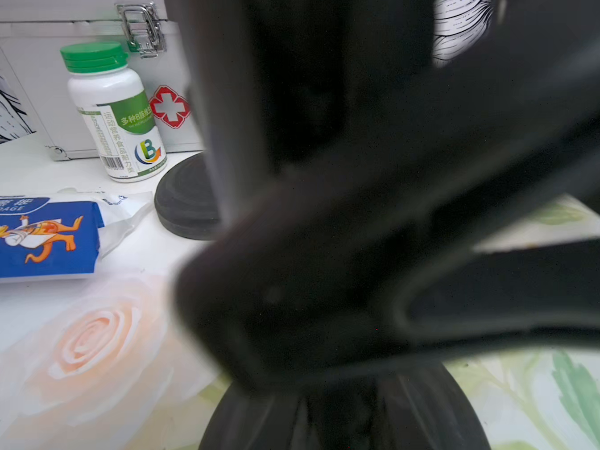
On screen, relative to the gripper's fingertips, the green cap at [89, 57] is higher.
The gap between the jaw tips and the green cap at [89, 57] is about 28 cm.
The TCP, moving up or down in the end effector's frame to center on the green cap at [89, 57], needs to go 6 cm up.
